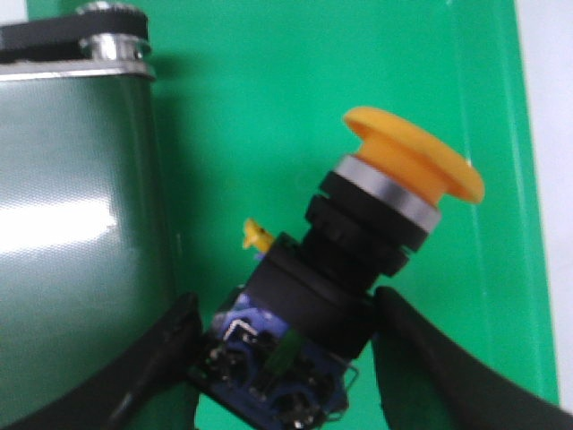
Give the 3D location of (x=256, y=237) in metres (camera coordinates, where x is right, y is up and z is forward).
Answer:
(-0.008, -0.009, 0.125)

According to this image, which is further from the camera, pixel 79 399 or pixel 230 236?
pixel 230 236

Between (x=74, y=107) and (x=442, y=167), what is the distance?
13.8 cm

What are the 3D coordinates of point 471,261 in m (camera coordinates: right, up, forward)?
(0.116, -0.035, 0.275)

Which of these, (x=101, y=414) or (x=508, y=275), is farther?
(x=508, y=275)

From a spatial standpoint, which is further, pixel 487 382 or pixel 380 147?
pixel 380 147

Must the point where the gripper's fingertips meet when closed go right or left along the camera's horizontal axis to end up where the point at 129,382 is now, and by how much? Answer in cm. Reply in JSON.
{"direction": "left", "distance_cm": 2.9}

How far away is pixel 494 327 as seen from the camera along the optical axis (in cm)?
27.0

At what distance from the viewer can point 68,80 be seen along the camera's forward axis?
171 millimetres

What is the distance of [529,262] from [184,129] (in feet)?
0.672

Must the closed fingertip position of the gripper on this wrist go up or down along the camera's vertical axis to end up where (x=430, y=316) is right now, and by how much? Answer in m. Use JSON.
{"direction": "down", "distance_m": 0.036}

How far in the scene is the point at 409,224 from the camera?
10.6cm

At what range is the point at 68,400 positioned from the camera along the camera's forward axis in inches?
2.73

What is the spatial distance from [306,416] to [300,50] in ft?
0.683

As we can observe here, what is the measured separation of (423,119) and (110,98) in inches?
7.26

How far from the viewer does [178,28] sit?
0.241 metres

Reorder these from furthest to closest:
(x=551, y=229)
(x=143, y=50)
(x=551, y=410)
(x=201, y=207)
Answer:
(x=551, y=229)
(x=201, y=207)
(x=143, y=50)
(x=551, y=410)

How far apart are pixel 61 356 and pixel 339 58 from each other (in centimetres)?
21.1

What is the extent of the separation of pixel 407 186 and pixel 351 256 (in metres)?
0.022

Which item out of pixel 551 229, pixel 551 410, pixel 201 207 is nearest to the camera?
pixel 551 410

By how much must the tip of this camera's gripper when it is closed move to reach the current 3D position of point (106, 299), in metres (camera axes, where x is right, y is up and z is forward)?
(-0.071, -0.005, 0.054)

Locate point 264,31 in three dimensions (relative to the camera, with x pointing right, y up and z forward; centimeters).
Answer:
(-1.1, 9.9, 25.4)

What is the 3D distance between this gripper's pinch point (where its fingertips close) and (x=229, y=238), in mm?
135

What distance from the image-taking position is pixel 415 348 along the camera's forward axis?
0.084 meters

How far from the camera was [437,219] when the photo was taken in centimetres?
11.2

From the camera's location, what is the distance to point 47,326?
0.165 meters

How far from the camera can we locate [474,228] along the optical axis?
0.275 m
